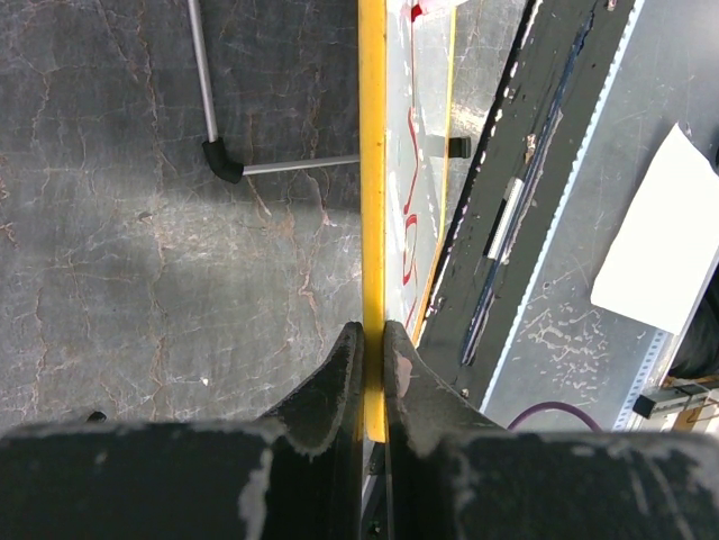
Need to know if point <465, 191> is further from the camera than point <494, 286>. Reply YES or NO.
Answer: NO
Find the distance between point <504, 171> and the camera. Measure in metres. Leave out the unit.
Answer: 0.384
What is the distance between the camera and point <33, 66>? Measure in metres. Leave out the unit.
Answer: 0.205
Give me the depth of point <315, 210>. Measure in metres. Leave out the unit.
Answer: 0.301
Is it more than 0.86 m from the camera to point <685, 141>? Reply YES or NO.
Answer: NO
